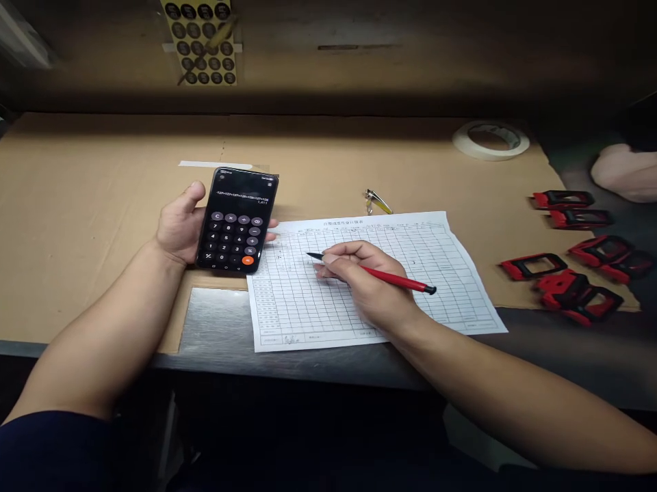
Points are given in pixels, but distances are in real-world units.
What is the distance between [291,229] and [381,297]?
0.163 m

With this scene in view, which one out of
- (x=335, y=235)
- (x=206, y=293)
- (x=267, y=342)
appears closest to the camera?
(x=267, y=342)

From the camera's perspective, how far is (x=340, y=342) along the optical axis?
0.870 feet

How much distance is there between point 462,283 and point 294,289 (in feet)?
0.709

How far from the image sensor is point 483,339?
34.4 centimetres

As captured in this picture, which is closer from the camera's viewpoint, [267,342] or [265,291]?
[267,342]

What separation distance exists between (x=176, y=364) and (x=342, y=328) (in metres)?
0.202

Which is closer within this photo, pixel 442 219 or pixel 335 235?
pixel 335 235

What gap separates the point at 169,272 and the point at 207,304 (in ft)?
0.257

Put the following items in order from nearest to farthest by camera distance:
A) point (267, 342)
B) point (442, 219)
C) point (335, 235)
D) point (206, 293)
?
point (267, 342), point (206, 293), point (335, 235), point (442, 219)

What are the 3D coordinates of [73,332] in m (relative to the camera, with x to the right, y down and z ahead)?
(-0.229, 0.111, 0.137)

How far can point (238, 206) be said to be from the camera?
23.8 centimetres

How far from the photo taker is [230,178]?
0.750ft

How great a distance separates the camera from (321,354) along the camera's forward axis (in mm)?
272

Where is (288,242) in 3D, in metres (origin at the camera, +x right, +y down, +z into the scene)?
(-0.055, -0.007, 0.311)

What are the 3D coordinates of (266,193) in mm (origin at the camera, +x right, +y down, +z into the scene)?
(-70, -84, 250)

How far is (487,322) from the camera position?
1.148 ft

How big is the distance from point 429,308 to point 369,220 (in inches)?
6.44

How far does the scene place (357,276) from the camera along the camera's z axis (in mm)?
220

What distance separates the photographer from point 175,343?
21.8 centimetres

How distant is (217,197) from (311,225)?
146 mm

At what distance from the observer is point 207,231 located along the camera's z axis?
0.225m
